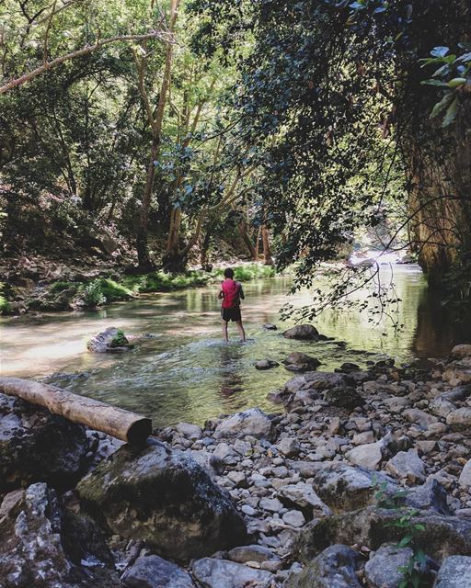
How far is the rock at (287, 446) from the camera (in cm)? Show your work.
Endpoints: (276, 447), (299, 447)
True span ≈ 22.9 cm
Span in the image = 299 − 276 = 23 px
Focal length ≈ 460 px
Distance = focal length × true span ÷ span in the image = 460 × 22.9 ÷ 23 = 458.0 cm
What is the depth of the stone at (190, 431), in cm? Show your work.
Endpoints: (175, 427), (202, 433)
True span ≈ 31.5 cm
Span in the image = √((202 − 175)² + (433 − 427)²) = 28 px
Distance = focal length × true span ÷ span in the image = 460 × 31.5 ÷ 28 = 517.5 cm
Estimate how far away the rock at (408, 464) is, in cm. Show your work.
Endpoints: (385, 466), (425, 466)
True span ≈ 32.7 cm
Span in the image = 425 − 385 = 40 px
Distance = focal length × true span ÷ span in the image = 460 × 32.7 ÷ 40 = 376.1 cm
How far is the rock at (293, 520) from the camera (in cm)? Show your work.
Endpoints: (282, 518), (304, 518)
True span ≈ 16.2 cm
Span in the image = 304 − 282 = 22 px
Distance = focal length × true span ÷ span in the image = 460 × 16.2 ÷ 22 = 338.7 cm
